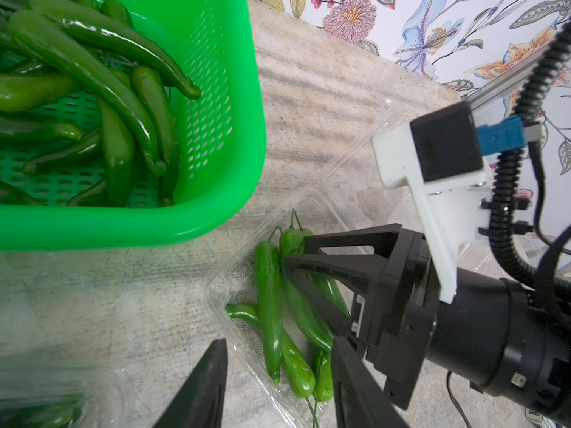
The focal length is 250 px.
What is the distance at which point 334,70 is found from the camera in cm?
39.4

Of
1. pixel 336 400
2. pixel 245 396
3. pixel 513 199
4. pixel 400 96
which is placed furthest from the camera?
pixel 400 96

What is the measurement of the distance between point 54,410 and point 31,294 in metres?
0.078

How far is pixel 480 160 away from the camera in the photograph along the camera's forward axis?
0.106 metres

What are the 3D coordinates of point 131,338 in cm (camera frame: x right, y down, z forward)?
(-10.4, 7.8, 17.1)

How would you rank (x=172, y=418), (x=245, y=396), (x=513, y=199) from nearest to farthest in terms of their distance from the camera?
(x=172, y=418)
(x=513, y=199)
(x=245, y=396)

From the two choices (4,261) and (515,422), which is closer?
(4,261)

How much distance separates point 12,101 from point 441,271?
0.257 meters

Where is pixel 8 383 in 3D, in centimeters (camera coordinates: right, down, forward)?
(-15.2, 8.7, 13.8)

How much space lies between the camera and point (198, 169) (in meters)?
0.185

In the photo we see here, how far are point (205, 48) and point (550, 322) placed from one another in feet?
0.892

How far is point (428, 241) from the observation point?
0.121m

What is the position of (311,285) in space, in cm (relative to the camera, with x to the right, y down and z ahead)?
(1.8, 4.5, 17.5)

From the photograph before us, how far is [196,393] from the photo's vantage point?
0.223 ft

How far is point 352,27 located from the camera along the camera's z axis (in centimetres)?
41.9

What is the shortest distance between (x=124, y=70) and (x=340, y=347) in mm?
222

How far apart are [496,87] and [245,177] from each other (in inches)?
30.89

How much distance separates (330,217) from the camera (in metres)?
0.296

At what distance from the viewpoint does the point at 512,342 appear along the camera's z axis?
0.404 feet

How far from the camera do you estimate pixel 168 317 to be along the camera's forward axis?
0.608 ft

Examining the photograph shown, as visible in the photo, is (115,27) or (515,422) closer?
(115,27)

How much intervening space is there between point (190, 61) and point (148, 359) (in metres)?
0.225

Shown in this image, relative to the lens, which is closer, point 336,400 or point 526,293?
point 336,400
